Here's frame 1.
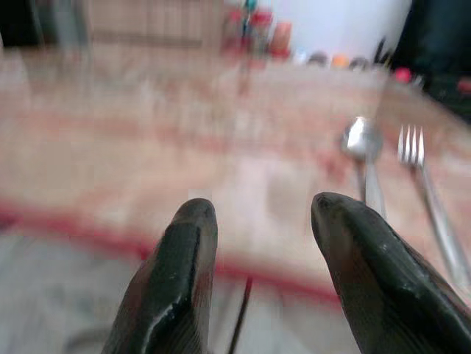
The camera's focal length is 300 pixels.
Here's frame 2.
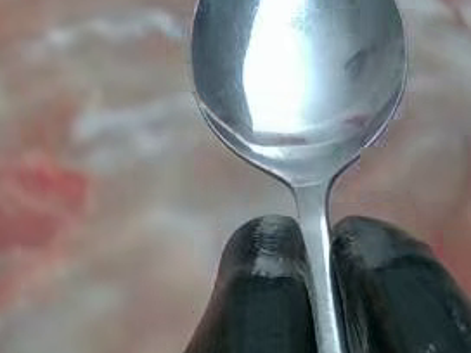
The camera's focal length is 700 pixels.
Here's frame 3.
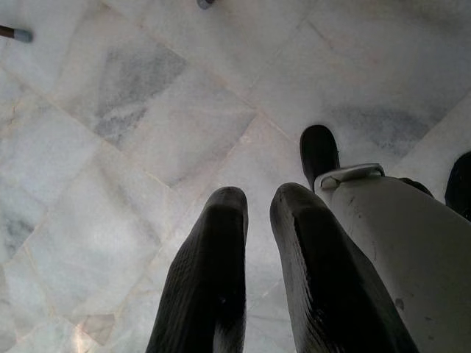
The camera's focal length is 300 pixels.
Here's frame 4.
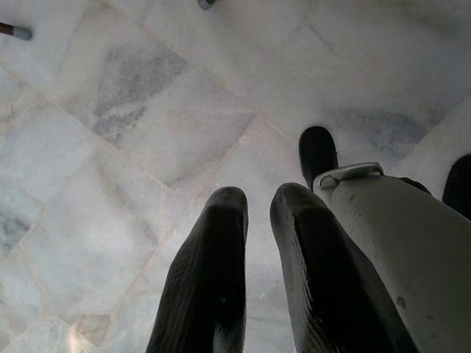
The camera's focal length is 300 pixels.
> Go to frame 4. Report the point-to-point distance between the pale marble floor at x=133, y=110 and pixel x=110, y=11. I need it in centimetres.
21.6 centimetres
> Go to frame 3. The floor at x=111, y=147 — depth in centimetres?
69.4 centimetres
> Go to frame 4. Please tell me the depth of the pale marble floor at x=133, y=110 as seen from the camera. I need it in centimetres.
67.0 centimetres
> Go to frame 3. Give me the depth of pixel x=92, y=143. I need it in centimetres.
70.0 centimetres
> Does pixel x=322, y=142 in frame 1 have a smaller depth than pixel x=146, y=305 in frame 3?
Yes
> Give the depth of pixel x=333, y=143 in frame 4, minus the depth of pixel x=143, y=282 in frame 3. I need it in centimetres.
-11.7 centimetres
